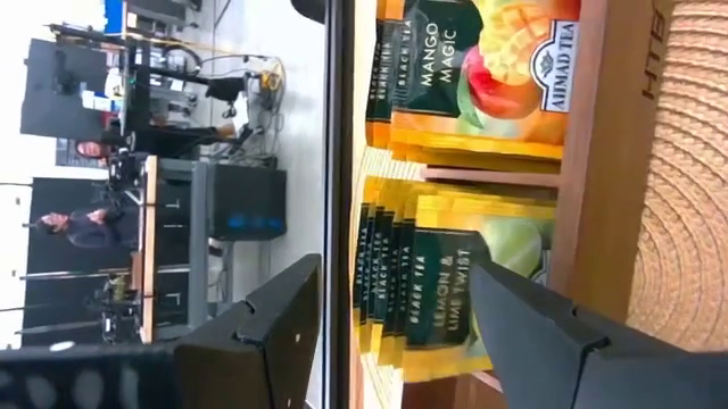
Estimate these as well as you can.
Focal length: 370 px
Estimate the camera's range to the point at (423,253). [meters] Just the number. 0.135
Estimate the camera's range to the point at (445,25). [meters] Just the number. 0.132
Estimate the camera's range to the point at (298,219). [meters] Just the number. 2.322
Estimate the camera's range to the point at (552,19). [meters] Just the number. 0.129
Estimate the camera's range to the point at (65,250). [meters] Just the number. 3.254
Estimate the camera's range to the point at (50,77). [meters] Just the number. 2.258
